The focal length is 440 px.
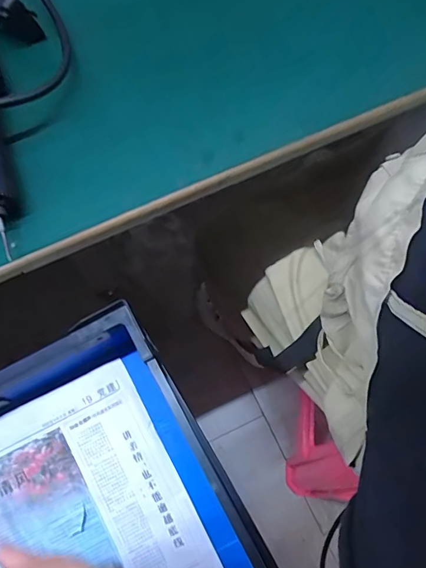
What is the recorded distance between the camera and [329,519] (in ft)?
2.887

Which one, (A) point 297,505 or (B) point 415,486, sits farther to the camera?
(A) point 297,505

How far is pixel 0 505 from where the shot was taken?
480 mm

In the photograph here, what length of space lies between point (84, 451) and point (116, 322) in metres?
0.162

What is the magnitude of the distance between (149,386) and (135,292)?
0.592m

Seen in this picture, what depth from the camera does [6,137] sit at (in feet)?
1.372

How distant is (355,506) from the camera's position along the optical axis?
0.239m

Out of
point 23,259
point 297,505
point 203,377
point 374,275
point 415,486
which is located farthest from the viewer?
point 203,377

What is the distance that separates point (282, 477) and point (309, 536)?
0.460ft

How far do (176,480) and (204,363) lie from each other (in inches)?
24.45

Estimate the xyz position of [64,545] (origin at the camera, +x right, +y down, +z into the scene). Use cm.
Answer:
(-16.8, 29.8, 46.4)

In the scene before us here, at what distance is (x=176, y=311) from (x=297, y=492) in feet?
1.718

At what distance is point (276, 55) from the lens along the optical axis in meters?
0.501

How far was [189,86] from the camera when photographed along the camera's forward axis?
1.620 ft

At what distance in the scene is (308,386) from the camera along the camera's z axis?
1.818 feet

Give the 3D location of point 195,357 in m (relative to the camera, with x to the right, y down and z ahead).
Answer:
(-0.042, 0.198, 1.106)

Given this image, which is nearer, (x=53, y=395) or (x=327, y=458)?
(x=53, y=395)

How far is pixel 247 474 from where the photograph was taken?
38.01 inches

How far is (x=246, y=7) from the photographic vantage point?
1.608 feet

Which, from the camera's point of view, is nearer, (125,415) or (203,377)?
(125,415)

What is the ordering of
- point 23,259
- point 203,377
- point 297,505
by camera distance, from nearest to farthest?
1. point 23,259
2. point 297,505
3. point 203,377

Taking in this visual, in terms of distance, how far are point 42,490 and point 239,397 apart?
1.987 feet

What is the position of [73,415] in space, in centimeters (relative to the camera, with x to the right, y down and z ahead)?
(-16.4, 16.0, 51.1)
